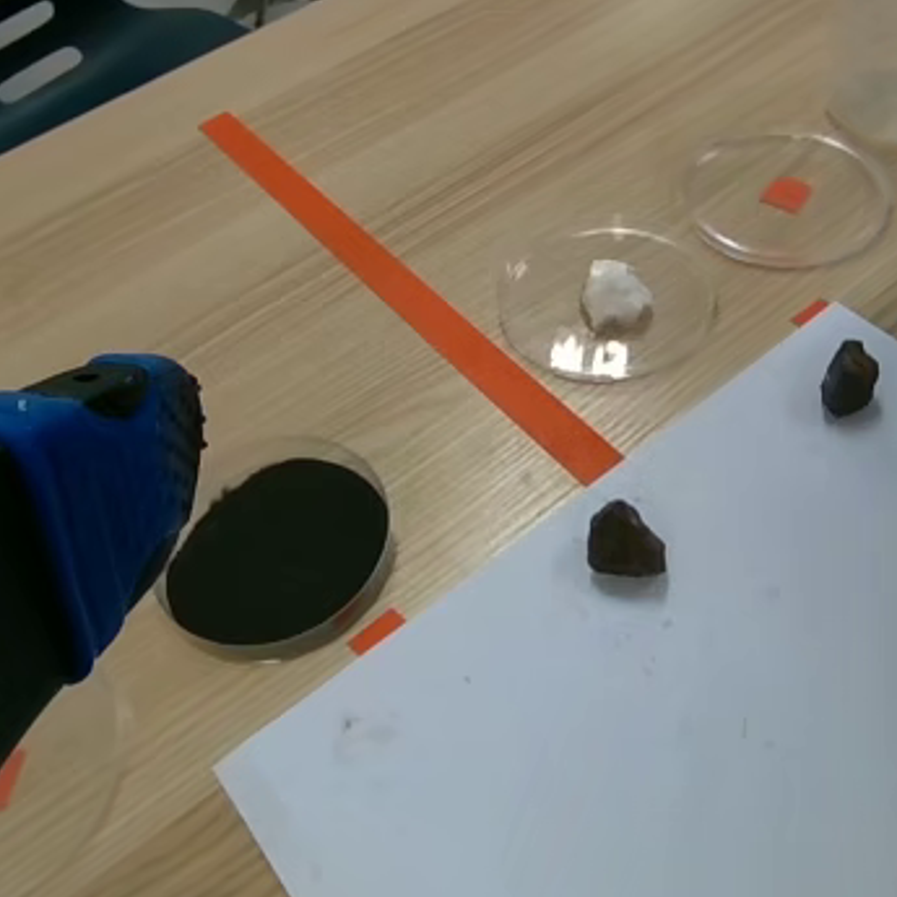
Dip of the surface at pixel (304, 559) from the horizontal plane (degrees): 2 deg
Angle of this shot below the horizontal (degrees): 52 deg
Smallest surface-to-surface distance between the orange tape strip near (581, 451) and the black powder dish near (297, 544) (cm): 5.8 centimetres
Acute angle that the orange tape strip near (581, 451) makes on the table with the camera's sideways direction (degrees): 54 deg
